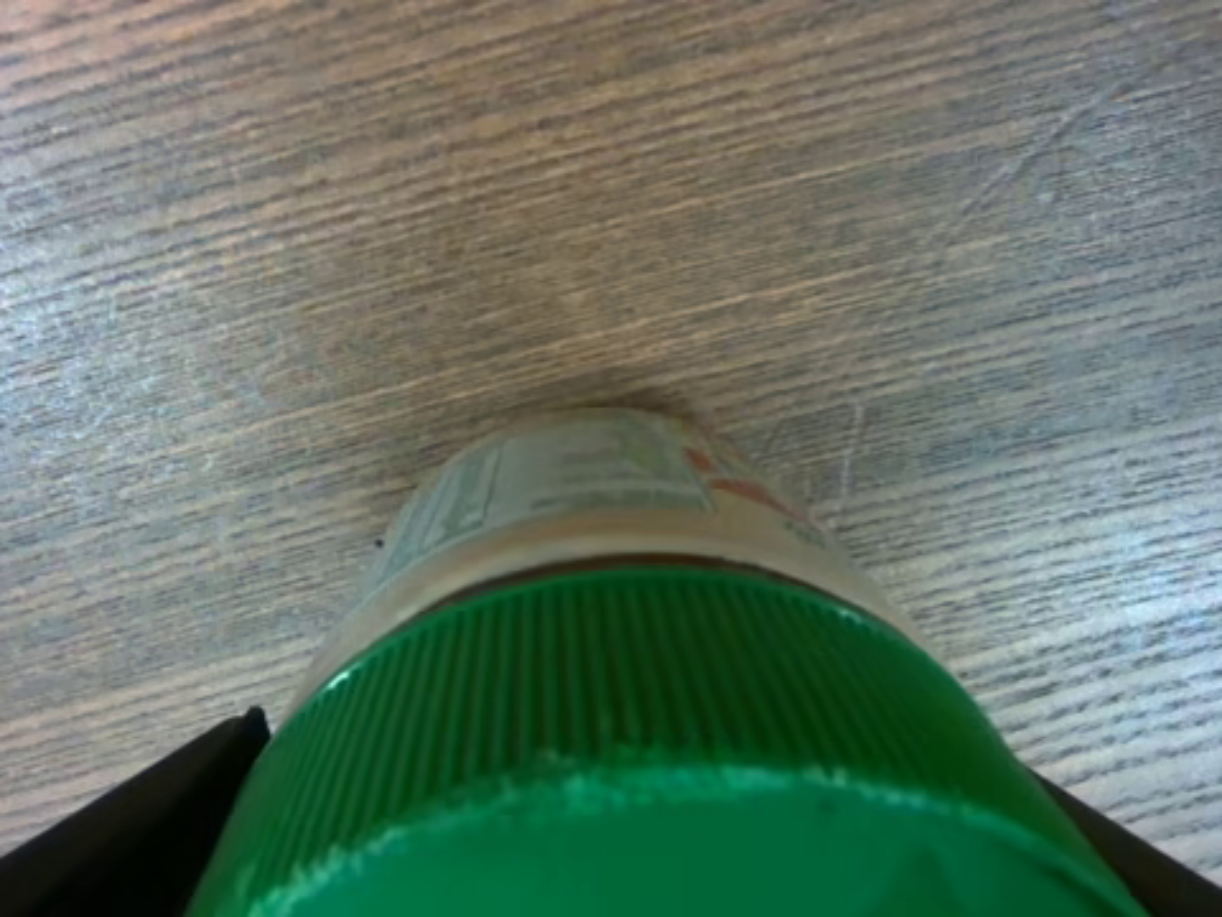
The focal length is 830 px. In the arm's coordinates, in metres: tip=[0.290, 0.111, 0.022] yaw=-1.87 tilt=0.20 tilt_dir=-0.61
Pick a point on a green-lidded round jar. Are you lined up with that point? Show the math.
Green-lidded round jar: at (637, 734)
Spot straight below the gripper: (579, 629)
Offset right in the picture ≈ 0.001 m
Offset up in the picture ≈ 0.028 m (measured in the arm's xy plane; from this camera angle, the point appears below the landing spot)
Picture right, in the arm's axes = (cos(yaw), sin(yaw)) = (cos(-1.87), sin(-1.87)) = (-0.295, -0.956)
Picture up, in the arm's axes = (-sin(yaw), cos(yaw)) = (0.956, -0.295)
Move = offset right × picture right + offset up × picture up = 0.001 × (-0.295, -0.956) + 0.028 × (0.956, -0.295) = (0.026, -0.009) m
New position = tip + move = (0.290, 0.111) + (0.026, -0.009) = (0.316, 0.102) m
Length of the move = √(0.026² + (-0.009)²) = 0.028 m
Lined up (within 0.02 m)? 0.028 ≥ 0.02, so no
